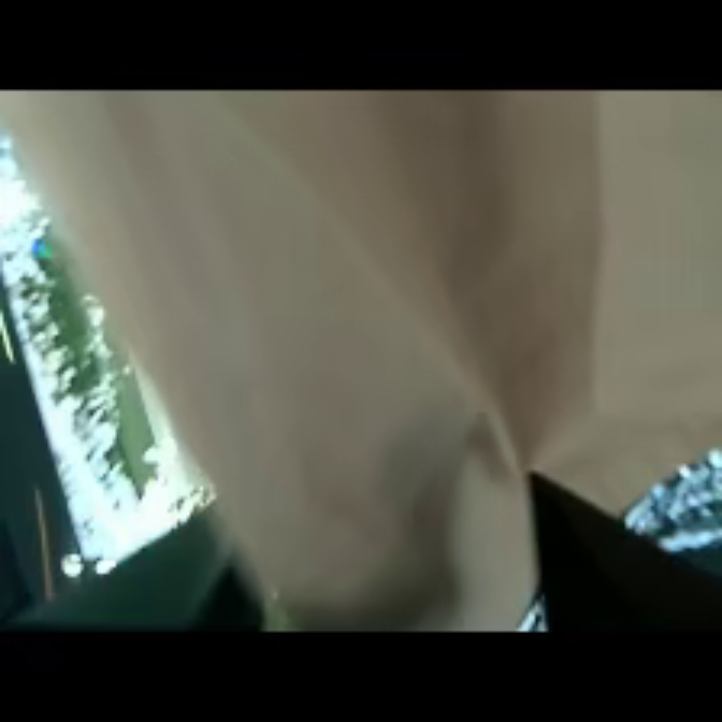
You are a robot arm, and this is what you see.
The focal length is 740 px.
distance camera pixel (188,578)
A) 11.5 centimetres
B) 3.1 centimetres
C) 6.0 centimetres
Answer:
A
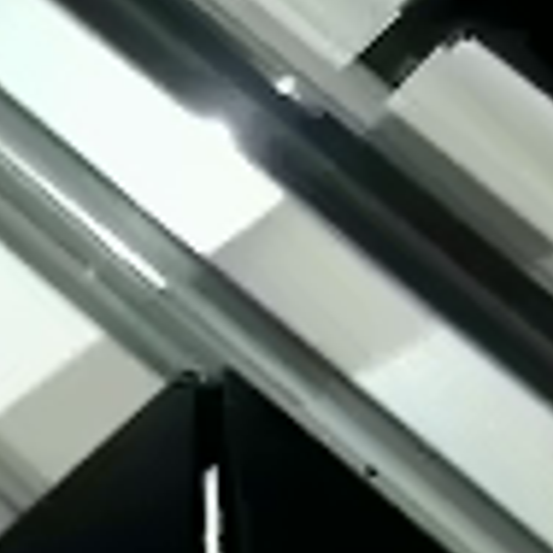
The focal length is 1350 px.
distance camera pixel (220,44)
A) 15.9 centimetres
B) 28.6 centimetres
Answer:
B
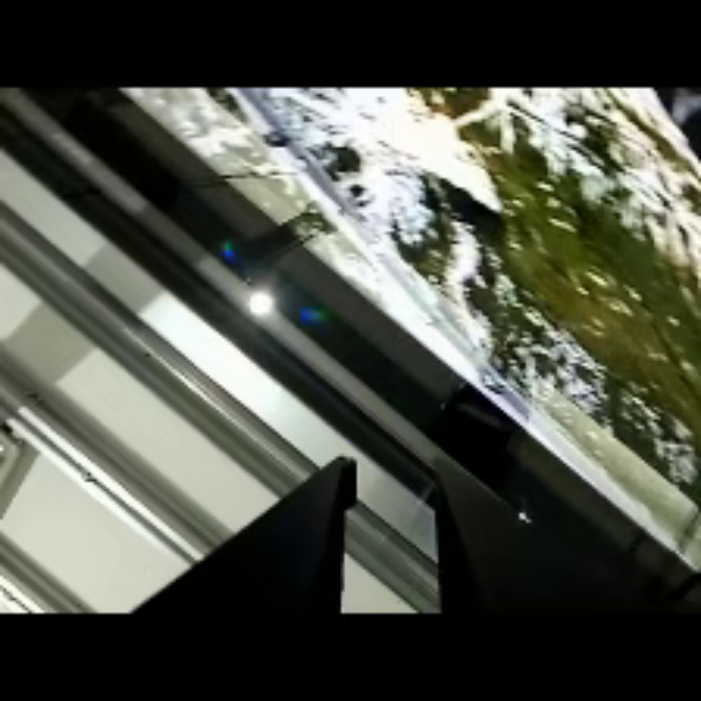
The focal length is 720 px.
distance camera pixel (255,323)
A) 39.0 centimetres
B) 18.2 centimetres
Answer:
A
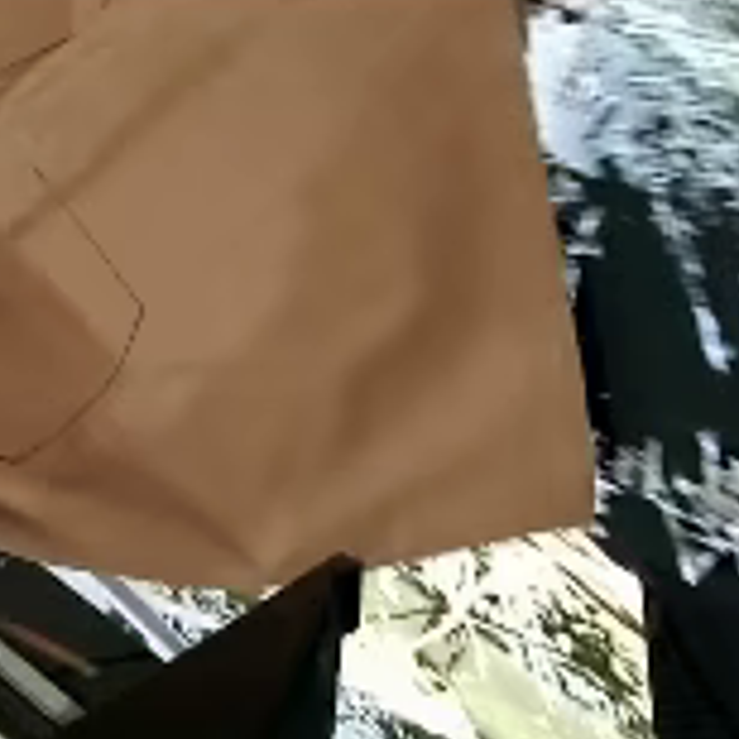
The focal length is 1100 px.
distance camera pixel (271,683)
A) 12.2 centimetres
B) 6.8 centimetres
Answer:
A
